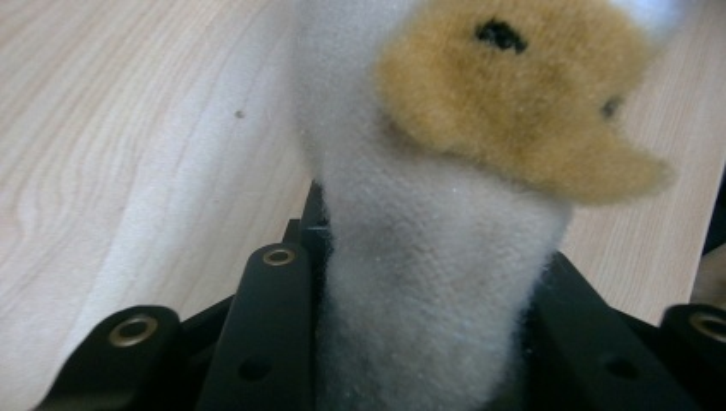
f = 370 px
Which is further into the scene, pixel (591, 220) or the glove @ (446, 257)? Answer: pixel (591, 220)
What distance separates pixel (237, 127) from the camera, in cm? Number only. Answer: 16.6
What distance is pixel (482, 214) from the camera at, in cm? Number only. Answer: 5.9
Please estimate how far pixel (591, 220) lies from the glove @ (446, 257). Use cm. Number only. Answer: 16.0
